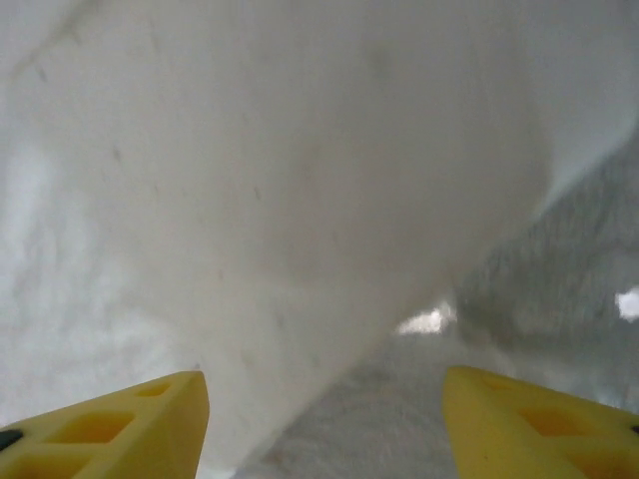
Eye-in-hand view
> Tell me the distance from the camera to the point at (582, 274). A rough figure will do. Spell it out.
Eight centimetres
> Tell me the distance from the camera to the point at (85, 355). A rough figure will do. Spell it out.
Eighteen centimetres
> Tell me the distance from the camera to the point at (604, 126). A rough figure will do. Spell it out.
Seven centimetres
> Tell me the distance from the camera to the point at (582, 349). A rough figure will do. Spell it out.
Nine centimetres
